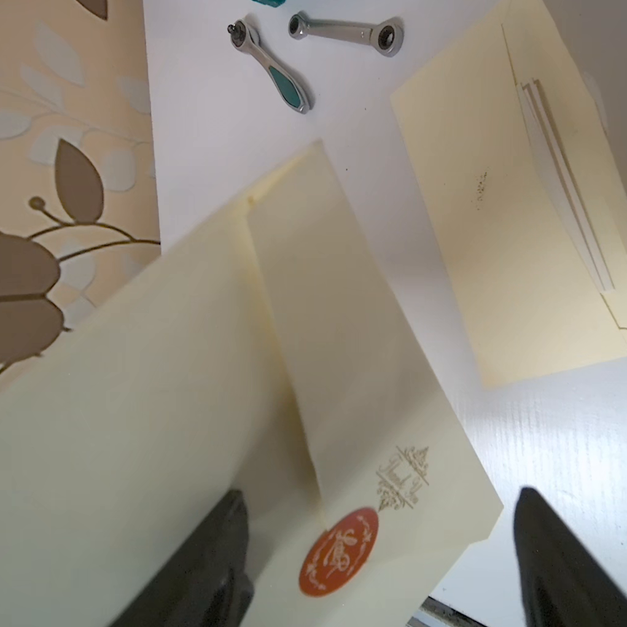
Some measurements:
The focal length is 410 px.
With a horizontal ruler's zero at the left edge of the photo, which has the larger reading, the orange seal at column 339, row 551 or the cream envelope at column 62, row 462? the orange seal
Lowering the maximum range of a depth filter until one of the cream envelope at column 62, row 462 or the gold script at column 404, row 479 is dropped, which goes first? the gold script
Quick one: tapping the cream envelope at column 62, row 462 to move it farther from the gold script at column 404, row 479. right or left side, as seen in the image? right
